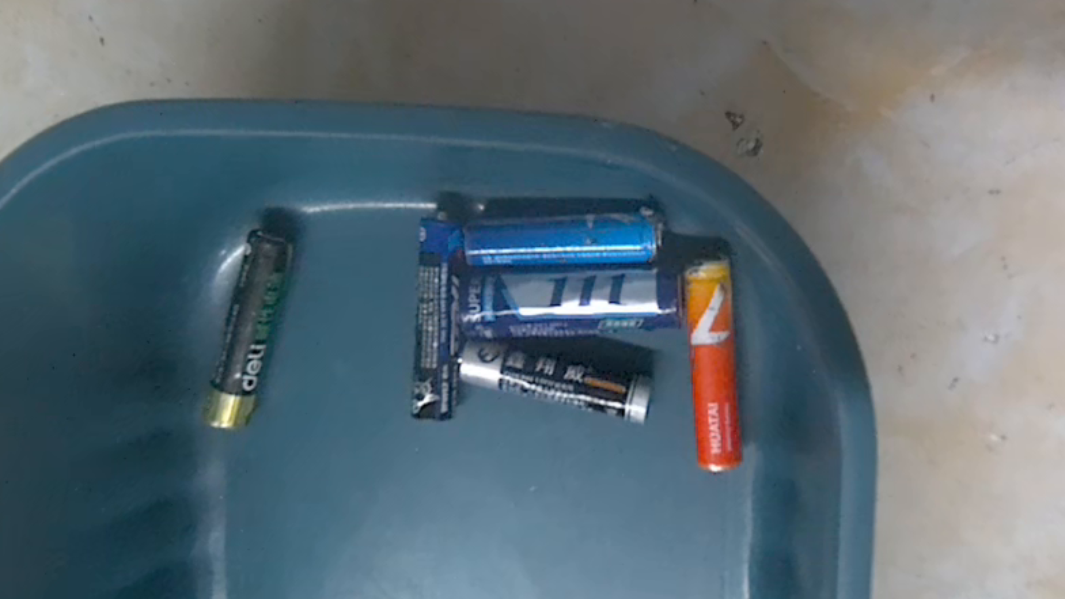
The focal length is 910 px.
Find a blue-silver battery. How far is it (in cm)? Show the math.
Position in the image: (594, 237)
Edges: (462, 239), (660, 237)
Size in the image = sqrt((660 - 462)**2 + (239 - 237)**2) = 198 px
Real size ~ 4.3 cm
Depth = focal length * real size / size in the image = 910 * 4.3 / 198 = 19.8 cm
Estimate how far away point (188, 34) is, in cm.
21.2
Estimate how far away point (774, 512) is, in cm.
20.4
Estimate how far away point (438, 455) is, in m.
0.213
